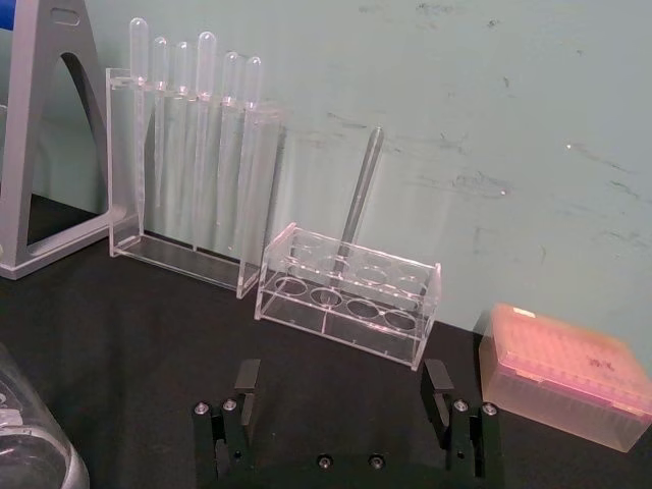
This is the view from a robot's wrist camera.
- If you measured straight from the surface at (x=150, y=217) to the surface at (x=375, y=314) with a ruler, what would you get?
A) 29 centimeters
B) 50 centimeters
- A
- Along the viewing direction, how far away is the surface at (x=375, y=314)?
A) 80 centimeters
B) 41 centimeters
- B
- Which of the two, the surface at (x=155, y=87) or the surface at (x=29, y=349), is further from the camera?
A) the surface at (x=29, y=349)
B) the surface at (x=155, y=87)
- B
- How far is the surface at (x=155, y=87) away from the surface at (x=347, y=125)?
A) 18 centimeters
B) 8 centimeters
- A
